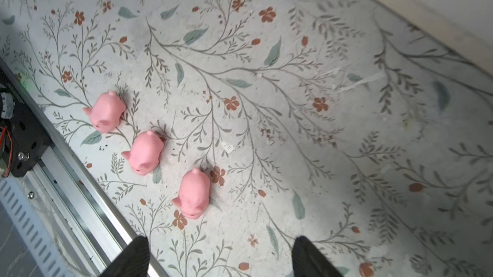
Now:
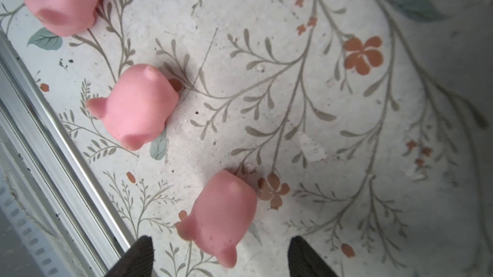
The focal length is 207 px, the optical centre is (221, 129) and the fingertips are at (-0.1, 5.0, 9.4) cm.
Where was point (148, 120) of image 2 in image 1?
[151, 153]
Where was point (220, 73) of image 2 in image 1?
[181, 127]
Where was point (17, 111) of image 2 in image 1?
[68, 187]
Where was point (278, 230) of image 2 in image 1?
[227, 197]
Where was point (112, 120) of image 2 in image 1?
[133, 159]
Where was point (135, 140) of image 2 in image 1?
[145, 165]
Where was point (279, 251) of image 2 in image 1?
[232, 211]
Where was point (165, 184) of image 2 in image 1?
[163, 197]
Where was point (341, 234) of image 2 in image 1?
[255, 185]
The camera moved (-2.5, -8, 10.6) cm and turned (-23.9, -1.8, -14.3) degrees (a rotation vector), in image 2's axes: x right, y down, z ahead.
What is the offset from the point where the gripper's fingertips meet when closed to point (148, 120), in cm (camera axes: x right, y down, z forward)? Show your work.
Match in image 1: (151, 153)
Lens distortion: small
Corrected for the turn = (151, 153) rotated by (23.9, 1.8, 14.3) degrees = (162, 47)
Shift in y = 47 − 120 = -73 px
Pixels from centre = 47 − 129 = -82 px
Depth = (focal length × move down − pixels from centre × move ahead) / shift = (207 × (-8) − (-82) × 10.6) / (-73) = (-1656 − (-869.2)) / (-73) = -786.8 / (-73) = 10.8 cm
Right of the camera = (x − centre x) × depth / focal length = (148 − 221) × 10.8 / 207 = -3.8 cm
Down from the camera = (y − centre y) × depth / focal length = (120 − 129) × 10.8 / 207 = -0.5 cm
From the fingertips = (right, down, depth) − fingertips = (-3.8, -0.5, 10.8) − (-0.1, 5.0, 9.4) = (-3.7, -5.5, 1.4) cm
Is that point where the fingertips would close? no
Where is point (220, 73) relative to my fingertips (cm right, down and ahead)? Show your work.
Match in image 1: (181, 127)
Lens distortion: small, but non-square pixels can throw off triangulation
Depth ≈ 10.7 cm
Right of the camera ≈ 0.0 cm
Down from the camera ≈ -2.7 cm
From the fingertips = (right, down, depth) − fingertips = (0.0, -2.7, 10.7) − (-0.1, 5.0, 9.4) = (0.1, -7.7, 1.3) cm
Is that point where the fingertips would close? no
